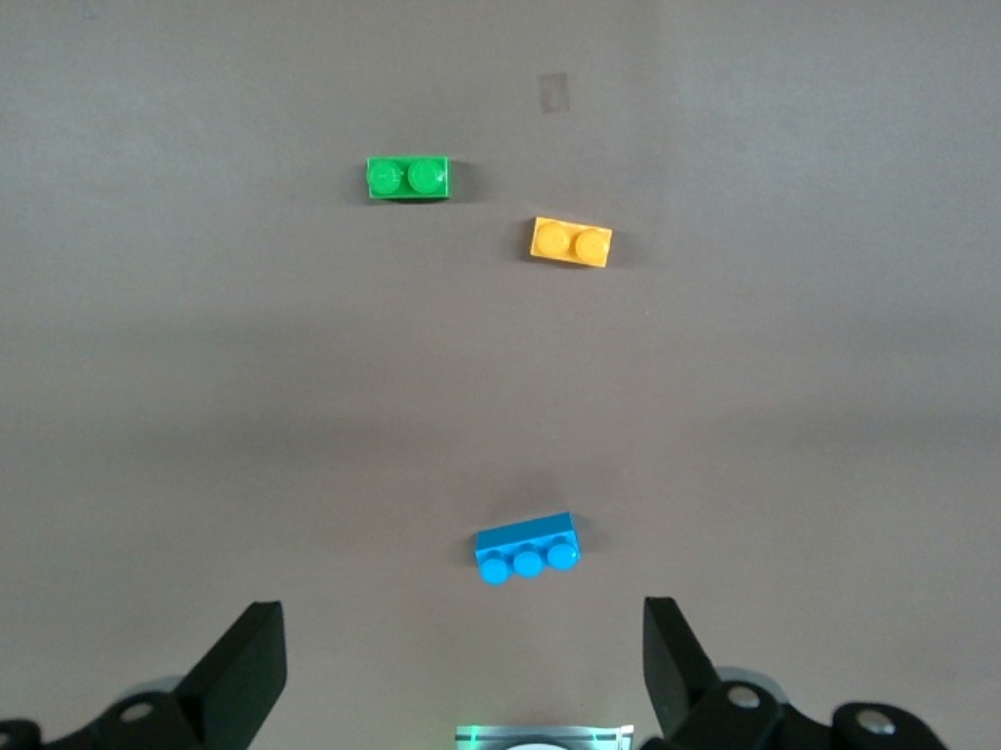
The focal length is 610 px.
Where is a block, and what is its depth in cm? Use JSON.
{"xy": [526, 547], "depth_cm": 55.5}
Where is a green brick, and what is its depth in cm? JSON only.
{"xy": [398, 178], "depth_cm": 46.3}
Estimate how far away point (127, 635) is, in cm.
62.3
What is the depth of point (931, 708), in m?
0.65
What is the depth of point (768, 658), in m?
0.63
